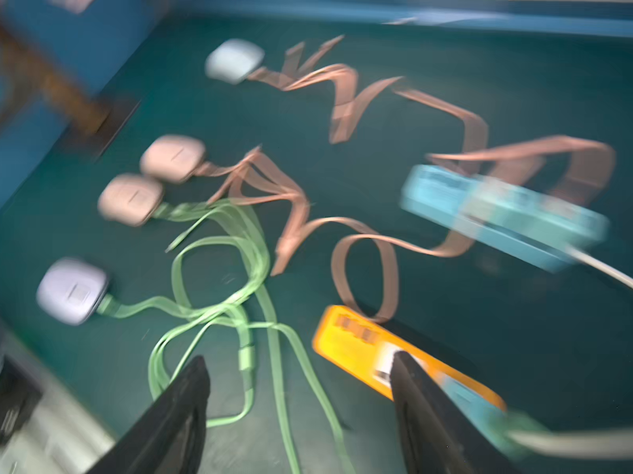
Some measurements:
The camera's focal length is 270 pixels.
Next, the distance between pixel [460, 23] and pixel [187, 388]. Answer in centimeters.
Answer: 62.0 cm
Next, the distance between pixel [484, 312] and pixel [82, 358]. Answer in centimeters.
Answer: 48.9 cm
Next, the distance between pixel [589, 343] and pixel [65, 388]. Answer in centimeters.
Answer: 58.4 cm
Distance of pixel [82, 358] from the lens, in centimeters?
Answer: 32.9 cm
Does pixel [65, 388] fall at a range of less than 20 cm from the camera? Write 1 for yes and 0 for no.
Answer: 0
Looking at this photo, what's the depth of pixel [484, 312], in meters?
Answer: 0.304 m
